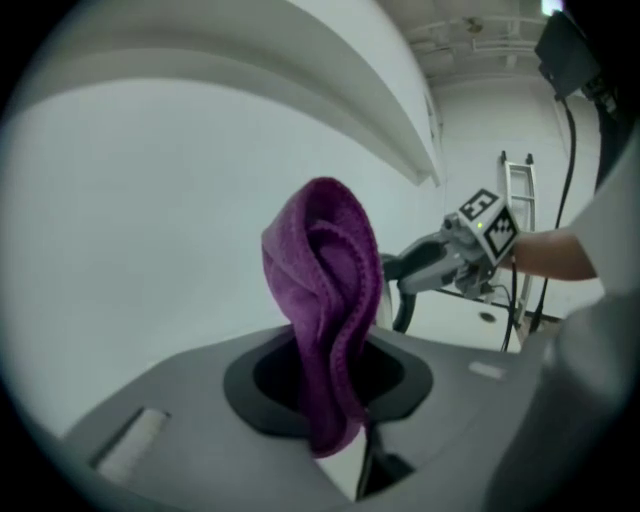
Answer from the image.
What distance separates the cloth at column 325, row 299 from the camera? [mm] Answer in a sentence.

The cloth at column 325, row 299 lies at roughly 79 millimeters from the camera.

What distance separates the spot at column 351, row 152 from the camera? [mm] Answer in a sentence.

The spot at column 351, row 152 lies at roughly 429 millimeters from the camera.

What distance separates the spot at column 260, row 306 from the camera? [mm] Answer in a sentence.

The spot at column 260, row 306 lies at roughly 343 millimeters from the camera.

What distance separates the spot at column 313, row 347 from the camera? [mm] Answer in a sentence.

The spot at column 313, row 347 lies at roughly 81 millimeters from the camera.

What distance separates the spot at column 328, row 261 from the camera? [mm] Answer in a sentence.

The spot at column 328, row 261 lies at roughly 89 millimeters from the camera.

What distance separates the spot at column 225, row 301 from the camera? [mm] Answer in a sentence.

The spot at column 225, row 301 lies at roughly 281 millimeters from the camera.

